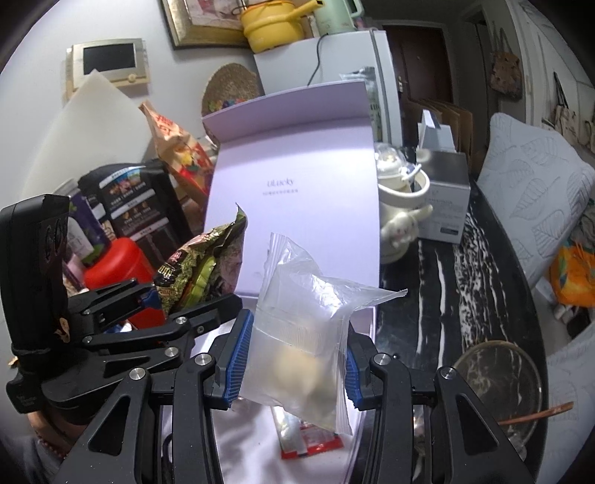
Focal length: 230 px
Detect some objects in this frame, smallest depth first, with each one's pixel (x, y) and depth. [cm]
gray box: [449, 193], 27.0 cm
orange snack bag: [186, 160], 27.4 cm

